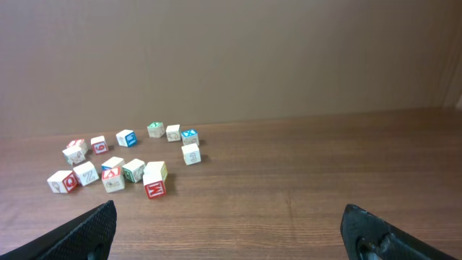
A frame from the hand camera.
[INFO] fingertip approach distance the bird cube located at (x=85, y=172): 284 millimeters
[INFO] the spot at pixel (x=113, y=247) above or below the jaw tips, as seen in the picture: below
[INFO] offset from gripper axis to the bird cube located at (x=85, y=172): 267 millimeters to the left, then 179 millimeters down
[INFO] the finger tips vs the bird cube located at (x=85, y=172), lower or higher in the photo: lower
